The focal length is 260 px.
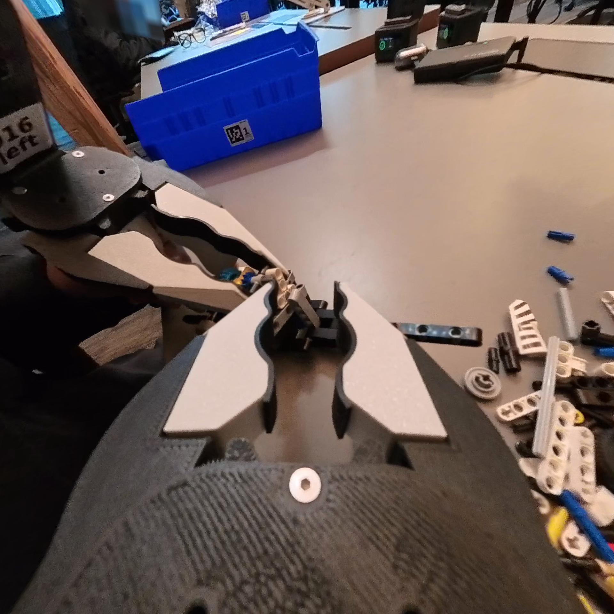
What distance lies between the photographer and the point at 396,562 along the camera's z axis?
0.04 m

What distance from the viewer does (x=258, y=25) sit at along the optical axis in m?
1.17

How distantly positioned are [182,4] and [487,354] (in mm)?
3024

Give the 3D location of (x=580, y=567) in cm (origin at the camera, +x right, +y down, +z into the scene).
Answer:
(11.0, 10.5, 10.4)

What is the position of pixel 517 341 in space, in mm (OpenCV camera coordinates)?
(129, 21, 158)

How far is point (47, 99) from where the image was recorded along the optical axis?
1.22m

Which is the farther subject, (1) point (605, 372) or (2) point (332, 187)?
(2) point (332, 187)

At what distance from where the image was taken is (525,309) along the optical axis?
0.17m

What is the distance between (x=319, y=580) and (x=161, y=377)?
62mm

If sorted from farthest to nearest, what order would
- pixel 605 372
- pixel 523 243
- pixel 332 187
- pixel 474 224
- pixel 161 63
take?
pixel 161 63, pixel 332 187, pixel 474 224, pixel 523 243, pixel 605 372

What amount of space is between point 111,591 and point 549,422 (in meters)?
0.17

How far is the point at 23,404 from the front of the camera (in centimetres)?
20.3

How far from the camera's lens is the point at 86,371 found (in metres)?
0.40

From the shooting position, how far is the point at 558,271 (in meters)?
0.18

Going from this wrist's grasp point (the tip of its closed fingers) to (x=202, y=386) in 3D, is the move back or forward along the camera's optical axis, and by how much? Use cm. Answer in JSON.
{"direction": "back", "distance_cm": 7.9}

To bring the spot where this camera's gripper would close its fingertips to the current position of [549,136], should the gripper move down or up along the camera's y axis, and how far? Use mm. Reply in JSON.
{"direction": "up", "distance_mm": 170}

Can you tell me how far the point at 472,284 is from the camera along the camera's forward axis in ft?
0.64

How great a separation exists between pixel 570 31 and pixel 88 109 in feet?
6.03

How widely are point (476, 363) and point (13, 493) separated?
0.914ft

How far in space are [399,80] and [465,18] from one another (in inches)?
5.31

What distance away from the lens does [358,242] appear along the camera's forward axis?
0.25 m

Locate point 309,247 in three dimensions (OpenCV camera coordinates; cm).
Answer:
(0.2, -6.0, 26.0)

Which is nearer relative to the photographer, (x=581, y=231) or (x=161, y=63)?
(x=581, y=231)

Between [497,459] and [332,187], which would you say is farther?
[332,187]

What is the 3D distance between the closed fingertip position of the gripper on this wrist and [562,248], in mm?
201

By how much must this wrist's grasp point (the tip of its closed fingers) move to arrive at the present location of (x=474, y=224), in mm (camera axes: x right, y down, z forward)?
(149, -59, 77)

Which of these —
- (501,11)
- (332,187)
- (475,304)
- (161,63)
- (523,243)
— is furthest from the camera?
(501,11)
